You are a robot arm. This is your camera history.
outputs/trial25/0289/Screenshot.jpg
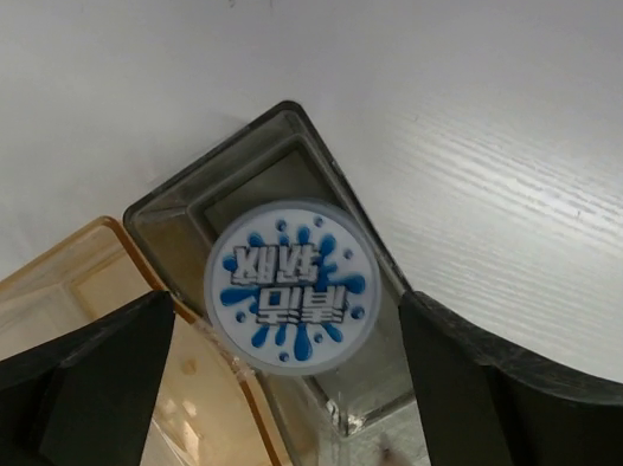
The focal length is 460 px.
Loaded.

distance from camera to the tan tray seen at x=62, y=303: 23.2 cm
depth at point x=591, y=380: 7.7 cm
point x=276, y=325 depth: 16.4 cm
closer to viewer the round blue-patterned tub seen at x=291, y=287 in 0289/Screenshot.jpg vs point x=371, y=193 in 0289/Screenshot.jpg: The round blue-patterned tub seen at x=291, y=287 in 0289/Screenshot.jpg
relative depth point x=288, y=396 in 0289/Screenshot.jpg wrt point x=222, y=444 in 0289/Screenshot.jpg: -3.9 cm
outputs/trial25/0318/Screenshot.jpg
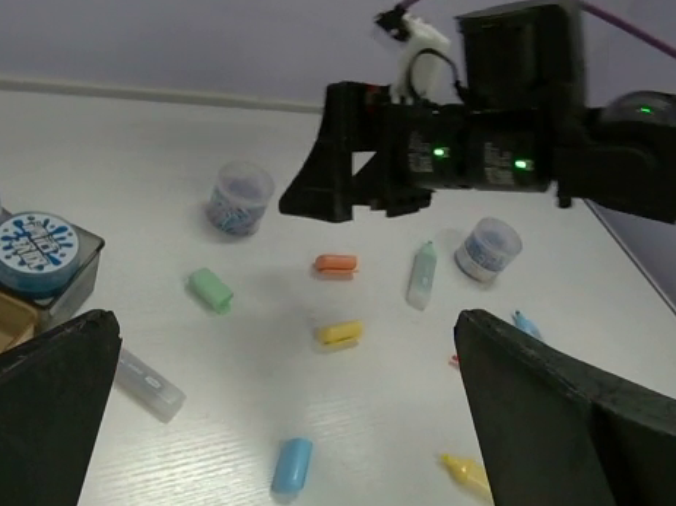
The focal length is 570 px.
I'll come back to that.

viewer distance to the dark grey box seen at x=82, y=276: 42.9 cm
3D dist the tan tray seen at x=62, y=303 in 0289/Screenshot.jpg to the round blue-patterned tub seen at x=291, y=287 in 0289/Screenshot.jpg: 14.0 cm
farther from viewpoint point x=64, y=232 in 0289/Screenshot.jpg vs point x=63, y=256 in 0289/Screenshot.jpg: Point x=64, y=232 in 0289/Screenshot.jpg
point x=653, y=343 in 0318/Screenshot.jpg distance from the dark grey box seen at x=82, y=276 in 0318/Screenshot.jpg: 67.9 cm
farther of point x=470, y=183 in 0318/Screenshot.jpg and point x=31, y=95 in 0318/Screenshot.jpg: Point x=31, y=95 in 0318/Screenshot.jpg
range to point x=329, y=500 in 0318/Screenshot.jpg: 44.3 cm
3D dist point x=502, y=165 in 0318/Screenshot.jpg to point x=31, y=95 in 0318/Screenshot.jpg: 51.4 cm
